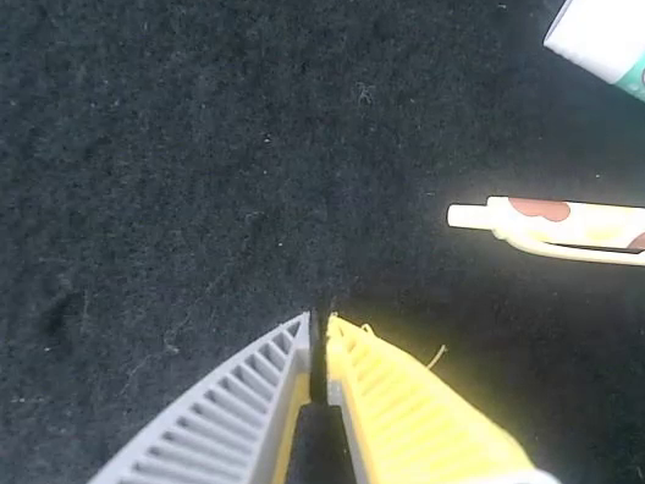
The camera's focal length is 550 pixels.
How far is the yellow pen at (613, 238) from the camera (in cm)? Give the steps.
Actual span ≈ 1.5 cm
Endpoints: (612, 263), (616, 205)
Span in the image = sqrt((616 - 612)^2 + (263 - 205)^2) = 58 px
Distance = focal length * actual span / span in the image = 550 * 1.5 / 58 = 14.2 cm
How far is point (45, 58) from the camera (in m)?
0.15
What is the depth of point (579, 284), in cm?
14.5
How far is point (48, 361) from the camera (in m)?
0.14
